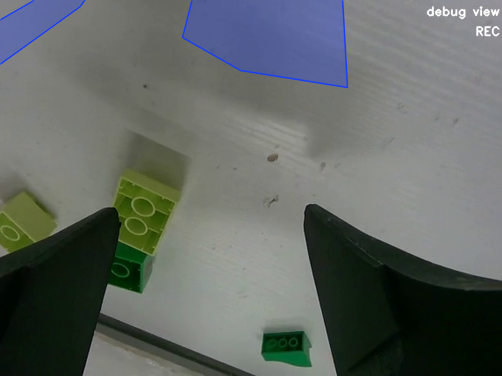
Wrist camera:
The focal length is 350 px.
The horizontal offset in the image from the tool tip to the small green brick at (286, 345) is 2 in to the right.
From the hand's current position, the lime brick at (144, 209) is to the left.
